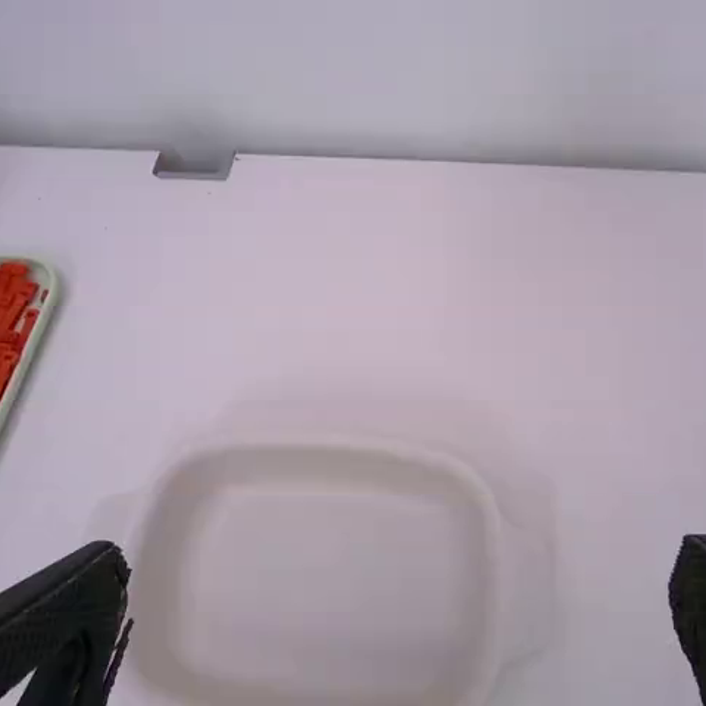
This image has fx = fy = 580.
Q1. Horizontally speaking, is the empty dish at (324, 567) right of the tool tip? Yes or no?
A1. no

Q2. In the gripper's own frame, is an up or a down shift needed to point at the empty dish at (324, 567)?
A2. down

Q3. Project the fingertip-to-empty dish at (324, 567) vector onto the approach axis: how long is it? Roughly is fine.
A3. 17 centimetres

